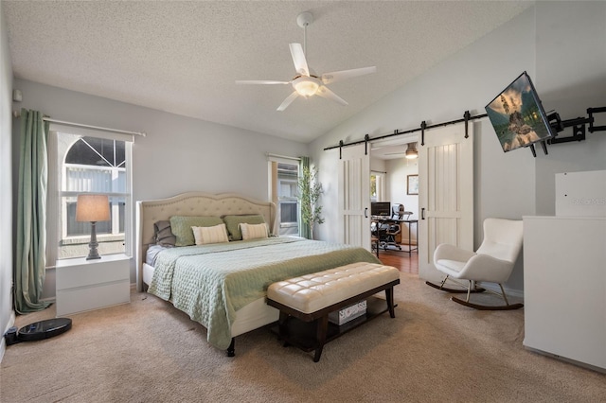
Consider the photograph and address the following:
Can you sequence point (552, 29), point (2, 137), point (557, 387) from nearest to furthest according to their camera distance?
point (557, 387) < point (2, 137) < point (552, 29)

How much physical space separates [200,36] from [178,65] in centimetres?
53

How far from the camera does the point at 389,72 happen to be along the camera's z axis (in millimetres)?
4117

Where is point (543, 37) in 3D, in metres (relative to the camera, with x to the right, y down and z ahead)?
(2.50, -1.71, 2.89)

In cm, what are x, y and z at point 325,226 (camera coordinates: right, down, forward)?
(47, 53, 585)

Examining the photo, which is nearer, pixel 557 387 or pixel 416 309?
pixel 557 387

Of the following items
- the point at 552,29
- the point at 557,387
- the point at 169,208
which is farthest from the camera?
the point at 169,208

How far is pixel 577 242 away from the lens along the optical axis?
1.92 m

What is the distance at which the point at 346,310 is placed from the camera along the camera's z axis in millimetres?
2412

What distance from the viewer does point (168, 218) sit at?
13.0 feet

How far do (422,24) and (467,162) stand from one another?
1832mm

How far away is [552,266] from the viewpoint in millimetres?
2020

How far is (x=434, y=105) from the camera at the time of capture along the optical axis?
4176 mm

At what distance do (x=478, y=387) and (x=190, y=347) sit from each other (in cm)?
205

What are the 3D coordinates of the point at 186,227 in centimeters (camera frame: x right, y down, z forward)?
(-159, 35, 377)

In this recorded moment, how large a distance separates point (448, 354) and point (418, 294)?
1.43 metres

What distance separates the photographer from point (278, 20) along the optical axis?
2846mm

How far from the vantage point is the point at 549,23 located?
2.87m

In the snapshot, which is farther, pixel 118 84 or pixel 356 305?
pixel 118 84

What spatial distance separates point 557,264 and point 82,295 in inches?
168

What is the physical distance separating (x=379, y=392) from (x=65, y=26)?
3.89 metres

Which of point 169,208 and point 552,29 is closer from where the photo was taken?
point 552,29

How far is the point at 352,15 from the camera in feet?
9.76
